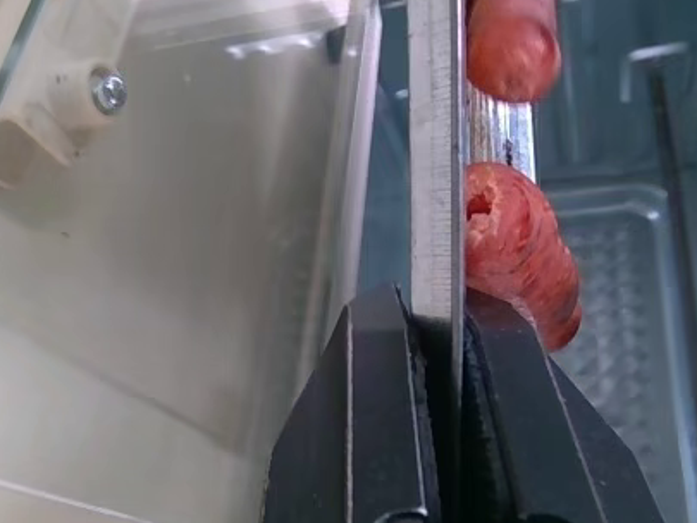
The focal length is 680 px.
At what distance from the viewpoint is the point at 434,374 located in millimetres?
74

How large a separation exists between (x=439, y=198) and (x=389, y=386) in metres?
0.022

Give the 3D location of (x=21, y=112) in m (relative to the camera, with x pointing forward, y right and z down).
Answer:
(0.166, -0.083, -0.038)

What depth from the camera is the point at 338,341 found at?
0.073 meters

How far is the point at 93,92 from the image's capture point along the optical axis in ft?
0.634

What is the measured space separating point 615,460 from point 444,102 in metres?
0.041

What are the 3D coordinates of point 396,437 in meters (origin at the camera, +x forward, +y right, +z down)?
(0.062, 0.004, 0.016)

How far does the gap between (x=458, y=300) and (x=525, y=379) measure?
0.037 ft

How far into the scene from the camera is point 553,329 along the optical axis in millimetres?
114

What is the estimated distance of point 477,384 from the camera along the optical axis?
0.224ft

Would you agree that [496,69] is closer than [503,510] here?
No

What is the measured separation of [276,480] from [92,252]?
0.477 feet

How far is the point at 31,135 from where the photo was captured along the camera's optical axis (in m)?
0.169

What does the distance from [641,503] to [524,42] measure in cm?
6.0

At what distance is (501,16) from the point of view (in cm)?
9.3

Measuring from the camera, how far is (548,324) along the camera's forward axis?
0.110 m

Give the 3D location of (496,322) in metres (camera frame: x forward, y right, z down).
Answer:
(0.075, 0.016, 0.007)

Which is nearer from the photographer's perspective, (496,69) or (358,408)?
(358,408)

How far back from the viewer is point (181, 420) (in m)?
0.220

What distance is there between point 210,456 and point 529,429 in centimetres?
18.5
